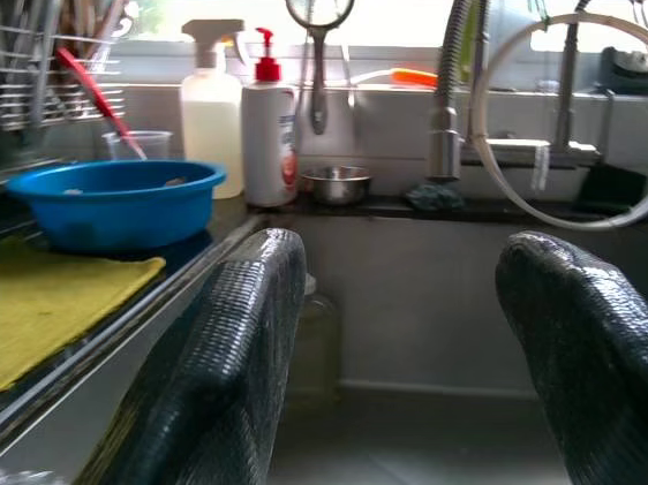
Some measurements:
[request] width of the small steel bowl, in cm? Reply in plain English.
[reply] The estimated width of the small steel bowl is 7.4 cm.
